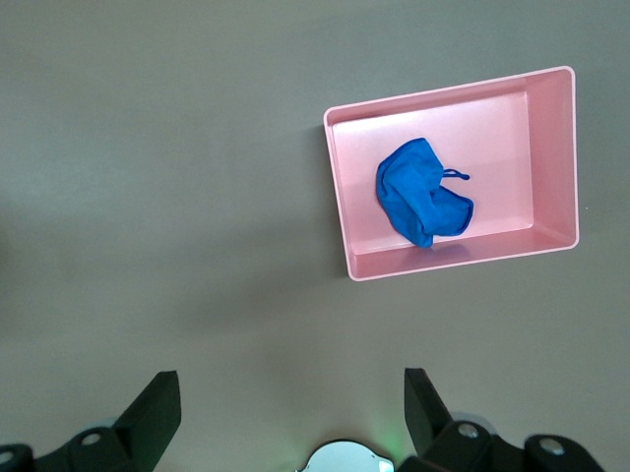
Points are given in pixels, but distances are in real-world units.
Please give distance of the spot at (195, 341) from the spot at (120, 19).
about 21.1 inches

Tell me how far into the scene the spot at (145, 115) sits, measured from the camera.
about 23.5 inches

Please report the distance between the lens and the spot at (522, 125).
about 22.9 inches

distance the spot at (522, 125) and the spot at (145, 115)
about 23.1 inches

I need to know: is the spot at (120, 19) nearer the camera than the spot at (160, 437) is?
no

